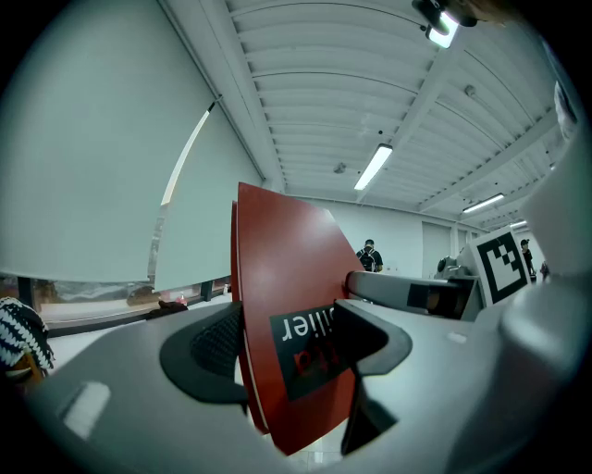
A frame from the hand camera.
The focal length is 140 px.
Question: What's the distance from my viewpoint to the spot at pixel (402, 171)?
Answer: 214 cm

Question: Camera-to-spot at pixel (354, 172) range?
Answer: 257 cm

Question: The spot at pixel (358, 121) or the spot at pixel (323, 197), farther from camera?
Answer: The spot at pixel (323, 197)

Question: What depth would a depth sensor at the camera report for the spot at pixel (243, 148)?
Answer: 181 cm

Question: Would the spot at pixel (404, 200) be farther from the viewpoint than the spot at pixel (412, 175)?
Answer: Yes

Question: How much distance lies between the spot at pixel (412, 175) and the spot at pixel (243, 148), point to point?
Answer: 311 cm

